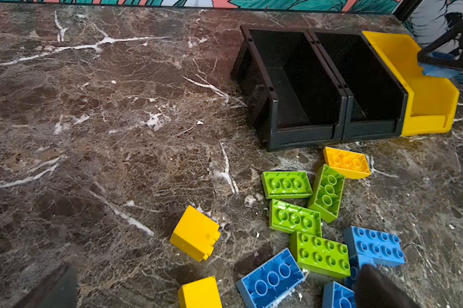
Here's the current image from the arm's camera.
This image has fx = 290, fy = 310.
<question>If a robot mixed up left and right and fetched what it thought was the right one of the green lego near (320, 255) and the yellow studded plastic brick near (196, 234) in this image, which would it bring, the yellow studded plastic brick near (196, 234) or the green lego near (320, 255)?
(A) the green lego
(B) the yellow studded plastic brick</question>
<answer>B</answer>
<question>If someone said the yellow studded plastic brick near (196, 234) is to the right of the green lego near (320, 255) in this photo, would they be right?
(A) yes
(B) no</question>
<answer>B</answer>
